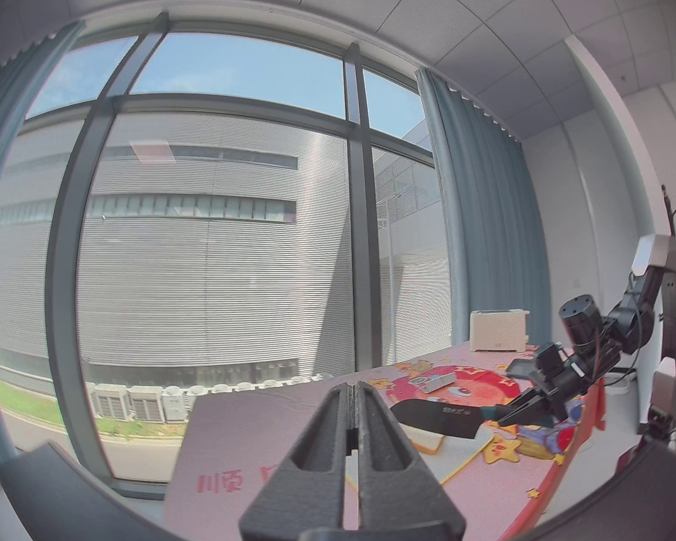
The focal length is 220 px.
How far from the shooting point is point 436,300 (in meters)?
1.379

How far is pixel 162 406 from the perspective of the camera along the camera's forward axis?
2.468 feet

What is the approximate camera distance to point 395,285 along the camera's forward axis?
1.255 m

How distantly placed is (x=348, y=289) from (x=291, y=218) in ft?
1.574

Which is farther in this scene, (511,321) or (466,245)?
(466,245)

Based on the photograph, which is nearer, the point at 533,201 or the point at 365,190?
the point at 365,190

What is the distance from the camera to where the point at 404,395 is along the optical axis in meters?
0.499

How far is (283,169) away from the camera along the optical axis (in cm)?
109.7

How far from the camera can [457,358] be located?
2.402 ft

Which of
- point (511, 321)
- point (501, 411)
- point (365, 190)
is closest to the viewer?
point (501, 411)

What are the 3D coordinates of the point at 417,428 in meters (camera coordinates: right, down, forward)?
(0.136, 0.273, 0.313)

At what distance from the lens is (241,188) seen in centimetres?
100.1

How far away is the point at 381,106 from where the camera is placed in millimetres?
1451

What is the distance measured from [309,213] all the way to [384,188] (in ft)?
1.722

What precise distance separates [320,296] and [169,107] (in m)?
1.309

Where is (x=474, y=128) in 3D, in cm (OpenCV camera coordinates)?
(124.5, -131.7, 160.2)

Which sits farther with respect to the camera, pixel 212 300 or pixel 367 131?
pixel 367 131

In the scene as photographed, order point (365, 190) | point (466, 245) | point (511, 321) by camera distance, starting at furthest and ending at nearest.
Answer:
point (466, 245) > point (365, 190) > point (511, 321)

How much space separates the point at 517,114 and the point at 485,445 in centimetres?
324.3

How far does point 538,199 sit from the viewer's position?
2120 mm

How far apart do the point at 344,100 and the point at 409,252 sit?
3.741 feet

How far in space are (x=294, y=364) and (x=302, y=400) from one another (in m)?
0.574

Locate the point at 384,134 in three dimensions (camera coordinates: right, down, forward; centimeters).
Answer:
(30.4, -91.5, 132.0)
